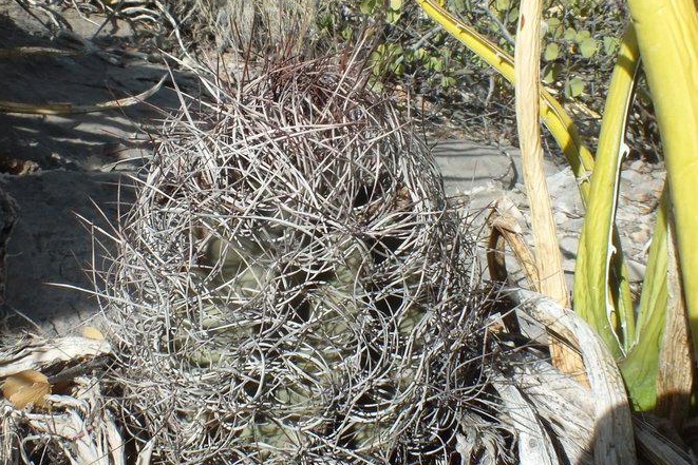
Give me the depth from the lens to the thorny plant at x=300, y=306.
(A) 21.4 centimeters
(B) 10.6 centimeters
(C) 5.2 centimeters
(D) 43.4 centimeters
(D) 43.4 centimeters
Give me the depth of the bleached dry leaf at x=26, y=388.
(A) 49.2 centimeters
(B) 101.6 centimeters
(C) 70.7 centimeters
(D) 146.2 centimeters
(A) 49.2 centimeters
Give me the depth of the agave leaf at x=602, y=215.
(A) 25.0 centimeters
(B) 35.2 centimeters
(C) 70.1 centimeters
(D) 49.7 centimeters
(D) 49.7 centimeters
